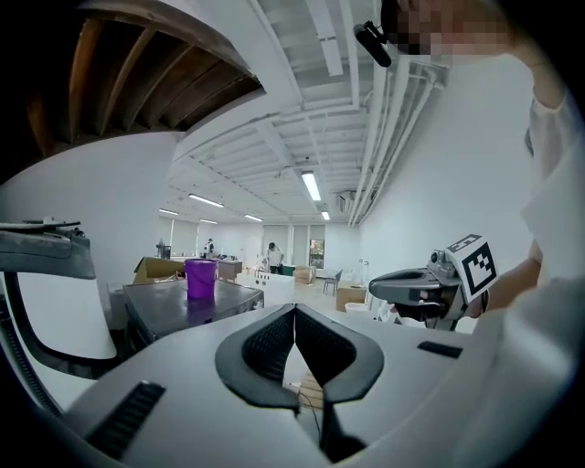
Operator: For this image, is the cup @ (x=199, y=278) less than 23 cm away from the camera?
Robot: nope
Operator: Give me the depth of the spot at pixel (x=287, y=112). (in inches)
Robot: 41.8 in
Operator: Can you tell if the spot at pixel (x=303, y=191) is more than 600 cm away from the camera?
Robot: nope
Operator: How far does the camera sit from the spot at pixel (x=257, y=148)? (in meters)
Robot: 1.968 m
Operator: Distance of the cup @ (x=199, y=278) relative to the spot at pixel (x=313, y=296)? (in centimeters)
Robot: 372.3 cm
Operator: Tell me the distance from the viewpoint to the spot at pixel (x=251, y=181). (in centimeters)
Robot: 313.1 cm
